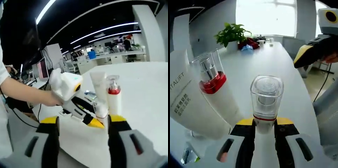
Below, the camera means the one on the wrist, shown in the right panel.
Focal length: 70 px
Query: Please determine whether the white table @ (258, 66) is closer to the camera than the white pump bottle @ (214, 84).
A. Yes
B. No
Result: B
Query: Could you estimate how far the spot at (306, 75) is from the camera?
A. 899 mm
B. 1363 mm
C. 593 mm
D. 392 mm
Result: A
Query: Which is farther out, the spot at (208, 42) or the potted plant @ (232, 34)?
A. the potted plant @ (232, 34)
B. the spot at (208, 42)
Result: B
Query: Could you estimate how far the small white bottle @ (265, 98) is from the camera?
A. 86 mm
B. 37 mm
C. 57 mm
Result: C
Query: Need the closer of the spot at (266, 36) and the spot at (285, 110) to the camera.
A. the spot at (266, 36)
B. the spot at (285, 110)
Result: B
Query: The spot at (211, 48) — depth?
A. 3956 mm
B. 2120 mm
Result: B
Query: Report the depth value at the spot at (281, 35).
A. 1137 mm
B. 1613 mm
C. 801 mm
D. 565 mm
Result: B
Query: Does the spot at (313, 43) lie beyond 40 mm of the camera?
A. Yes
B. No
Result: A
